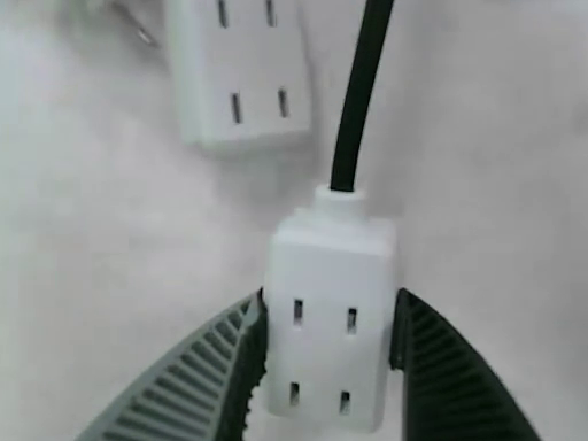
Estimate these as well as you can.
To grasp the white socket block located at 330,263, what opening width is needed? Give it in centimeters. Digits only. 2.8
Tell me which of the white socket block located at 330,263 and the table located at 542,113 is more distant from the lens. table
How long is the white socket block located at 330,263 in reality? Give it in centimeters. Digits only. 5.1
